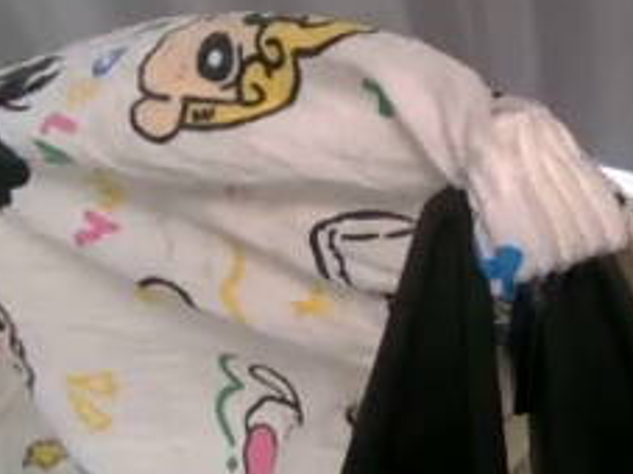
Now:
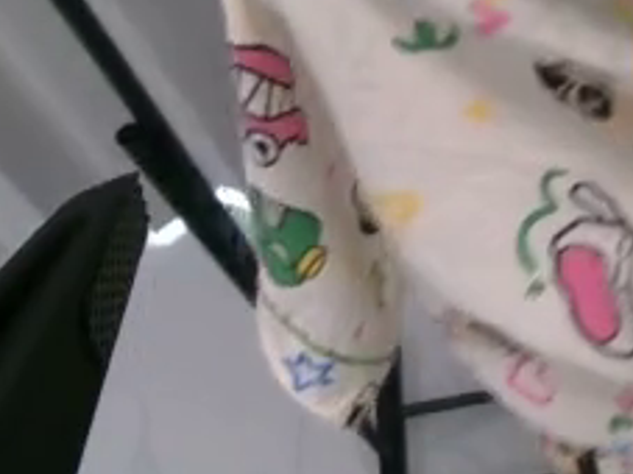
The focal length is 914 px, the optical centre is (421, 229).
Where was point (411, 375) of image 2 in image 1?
hidden
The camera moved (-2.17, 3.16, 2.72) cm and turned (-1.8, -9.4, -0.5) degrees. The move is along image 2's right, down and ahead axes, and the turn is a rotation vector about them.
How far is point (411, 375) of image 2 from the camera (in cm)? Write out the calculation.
Match in image 1: hidden, so can't triangulate
Estimated depth ≈ 136.6 cm
